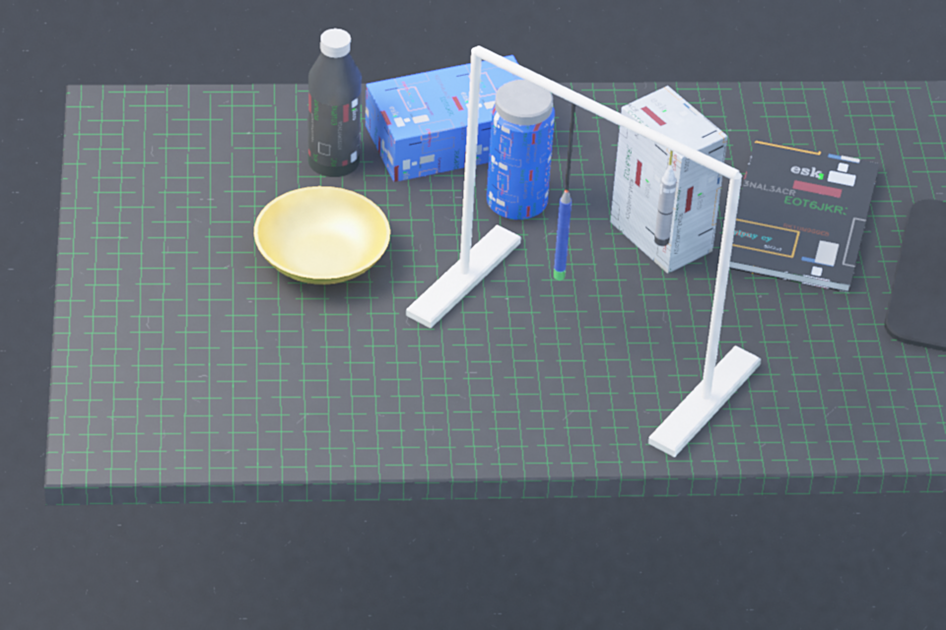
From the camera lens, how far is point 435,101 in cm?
325.6

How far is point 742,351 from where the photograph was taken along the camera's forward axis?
3.073 m

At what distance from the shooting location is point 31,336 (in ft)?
13.359

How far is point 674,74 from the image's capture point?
14.832ft

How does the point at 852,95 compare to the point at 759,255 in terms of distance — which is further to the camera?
the point at 852,95

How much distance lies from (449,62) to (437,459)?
1635 mm

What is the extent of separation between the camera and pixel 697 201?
3.120m

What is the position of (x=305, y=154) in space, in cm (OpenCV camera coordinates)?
(-17.9, -17.2, 327.8)

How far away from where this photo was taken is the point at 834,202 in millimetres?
3242

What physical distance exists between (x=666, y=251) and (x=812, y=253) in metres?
0.157

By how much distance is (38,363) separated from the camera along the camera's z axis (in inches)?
158.89

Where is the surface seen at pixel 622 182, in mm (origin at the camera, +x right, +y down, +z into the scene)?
(154, -137, 3168)

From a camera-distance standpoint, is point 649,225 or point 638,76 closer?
point 649,225

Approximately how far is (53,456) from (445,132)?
1.877 feet

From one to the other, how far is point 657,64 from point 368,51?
1.409 ft

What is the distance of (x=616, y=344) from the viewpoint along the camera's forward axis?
10.138 ft

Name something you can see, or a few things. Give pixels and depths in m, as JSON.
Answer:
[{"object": "bottle", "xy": [334, 108], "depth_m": 3.186}, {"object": "book", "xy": [802, 215], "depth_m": 3.225}]

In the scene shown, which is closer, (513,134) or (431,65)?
(513,134)
